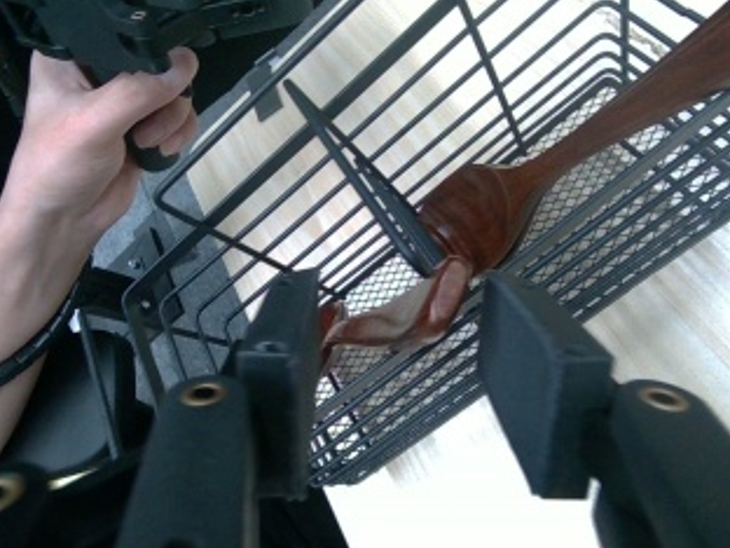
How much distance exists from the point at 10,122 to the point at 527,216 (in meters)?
1.163

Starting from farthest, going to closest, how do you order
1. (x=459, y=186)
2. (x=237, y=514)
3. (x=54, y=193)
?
1. (x=54, y=193)
2. (x=459, y=186)
3. (x=237, y=514)

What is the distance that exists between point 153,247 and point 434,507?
1.223 m

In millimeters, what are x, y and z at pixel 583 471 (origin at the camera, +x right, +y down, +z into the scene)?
(33, 30, 77)

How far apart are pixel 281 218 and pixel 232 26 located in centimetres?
14.5

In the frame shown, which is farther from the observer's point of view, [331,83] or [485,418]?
[331,83]

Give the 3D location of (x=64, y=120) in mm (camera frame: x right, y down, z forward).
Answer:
(-138, -70, 227)

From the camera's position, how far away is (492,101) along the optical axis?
0.279m

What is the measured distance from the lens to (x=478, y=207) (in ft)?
0.607

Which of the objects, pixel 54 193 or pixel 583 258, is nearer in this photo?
pixel 583 258

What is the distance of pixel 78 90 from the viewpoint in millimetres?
229

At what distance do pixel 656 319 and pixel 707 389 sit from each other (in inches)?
1.28

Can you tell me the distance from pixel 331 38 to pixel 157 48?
186 millimetres

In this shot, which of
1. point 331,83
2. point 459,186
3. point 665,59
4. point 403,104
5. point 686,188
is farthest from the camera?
point 331,83

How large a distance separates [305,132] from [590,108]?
0.164 m

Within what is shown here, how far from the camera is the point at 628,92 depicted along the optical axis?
0.124m

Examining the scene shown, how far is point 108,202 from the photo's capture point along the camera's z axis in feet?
0.889

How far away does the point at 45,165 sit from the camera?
233 mm

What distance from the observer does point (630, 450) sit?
0.062 meters

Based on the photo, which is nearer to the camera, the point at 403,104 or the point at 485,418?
the point at 485,418

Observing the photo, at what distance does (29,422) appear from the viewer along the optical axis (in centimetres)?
32.0

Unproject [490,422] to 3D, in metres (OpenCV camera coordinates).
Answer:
(0.058, 0.069, 0.238)

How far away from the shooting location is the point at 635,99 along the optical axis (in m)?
0.122
